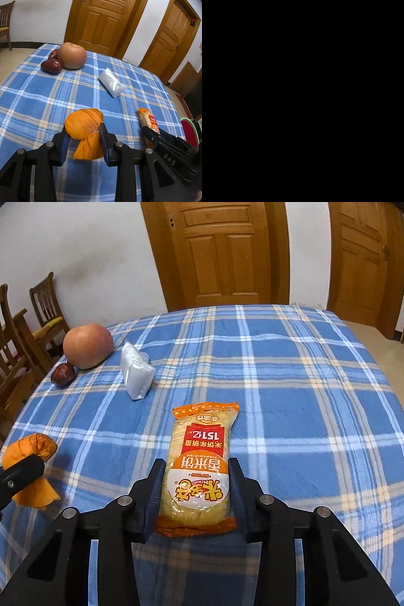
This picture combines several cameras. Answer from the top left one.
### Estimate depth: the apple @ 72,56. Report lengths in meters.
0.211 m

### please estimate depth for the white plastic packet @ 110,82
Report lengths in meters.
0.213 m

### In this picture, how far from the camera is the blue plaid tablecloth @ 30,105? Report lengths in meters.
0.155 m

